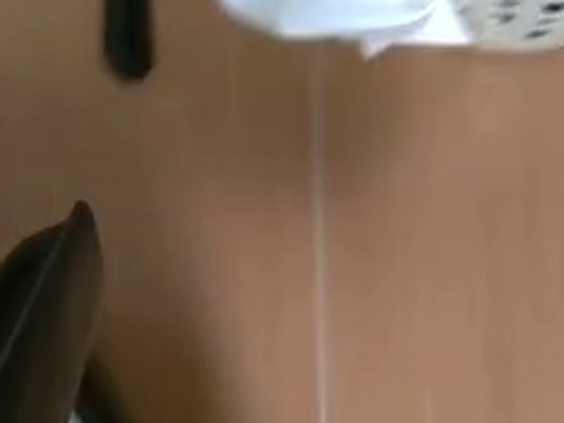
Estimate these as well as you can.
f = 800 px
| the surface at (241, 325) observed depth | 70.2cm |
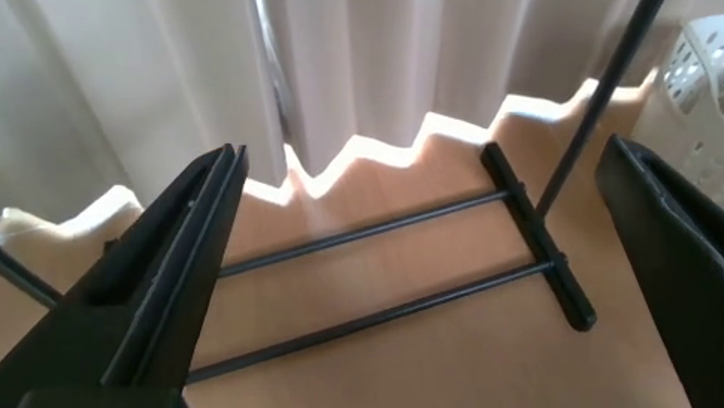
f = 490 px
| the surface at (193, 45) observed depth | 72.2cm |
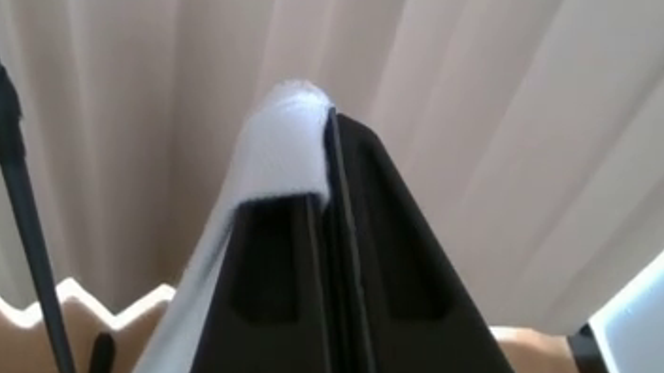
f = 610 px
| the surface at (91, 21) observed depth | 70.3cm |
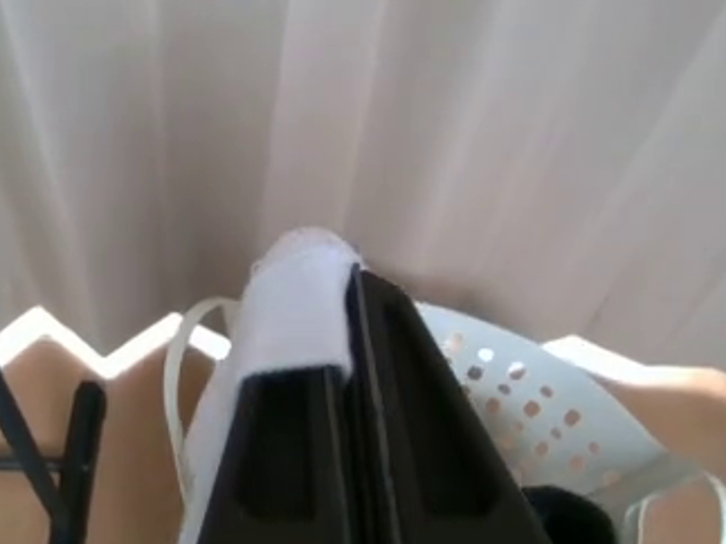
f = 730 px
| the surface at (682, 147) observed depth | 79.1cm |
